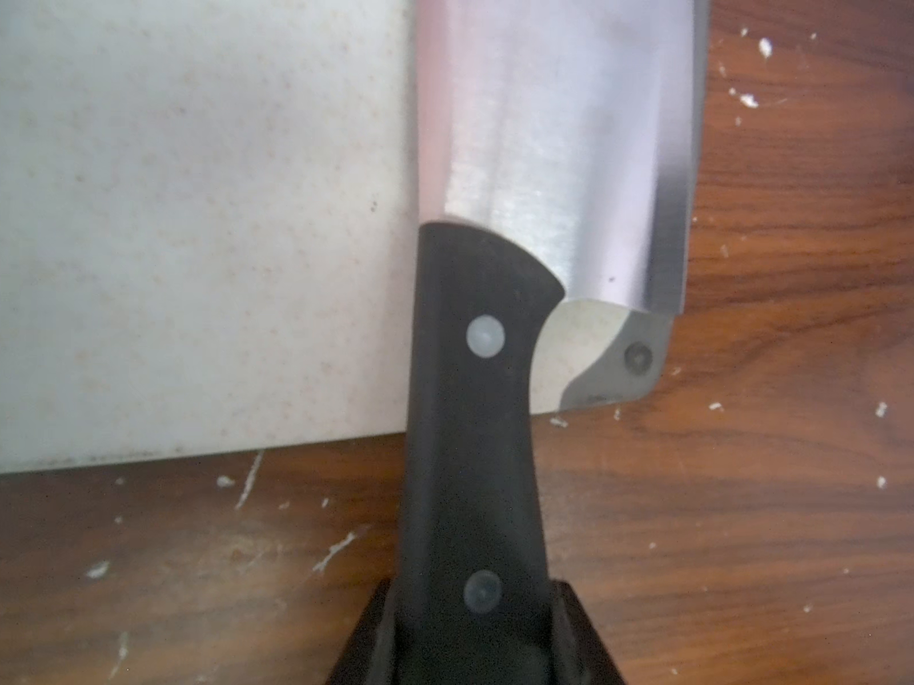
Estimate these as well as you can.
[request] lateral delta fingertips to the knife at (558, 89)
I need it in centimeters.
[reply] 2.0 right
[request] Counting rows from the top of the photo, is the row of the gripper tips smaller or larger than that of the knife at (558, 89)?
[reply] larger
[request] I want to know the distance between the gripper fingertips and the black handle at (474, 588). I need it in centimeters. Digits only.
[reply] 2.1
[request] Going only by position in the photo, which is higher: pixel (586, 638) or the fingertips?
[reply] the fingertips
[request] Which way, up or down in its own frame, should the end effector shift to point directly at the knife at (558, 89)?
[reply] up
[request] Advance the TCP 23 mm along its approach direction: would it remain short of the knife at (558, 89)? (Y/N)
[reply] Y
